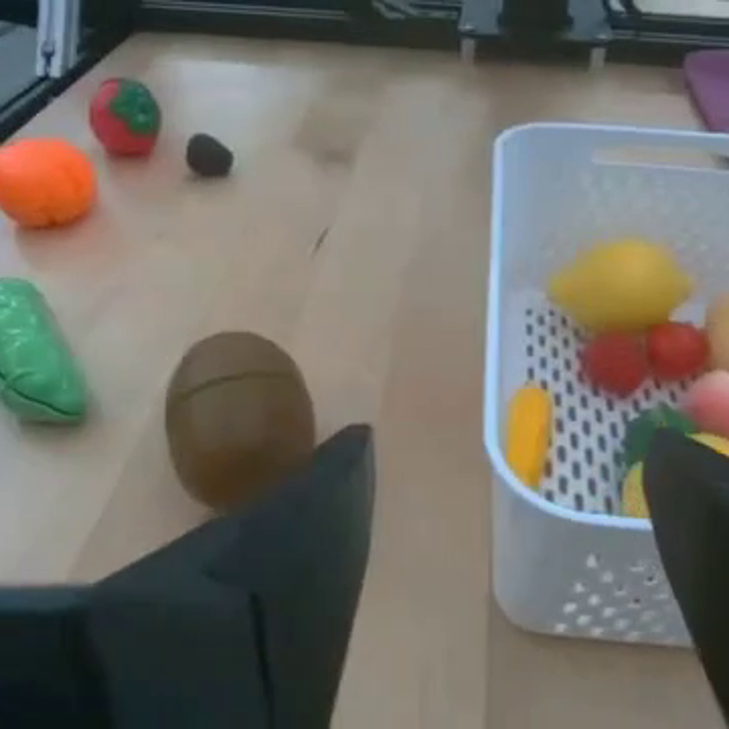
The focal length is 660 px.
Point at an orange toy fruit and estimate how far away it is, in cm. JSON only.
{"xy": [39, 169], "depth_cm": 34.7}
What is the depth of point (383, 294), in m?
0.333
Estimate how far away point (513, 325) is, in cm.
31.4
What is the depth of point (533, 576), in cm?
17.9
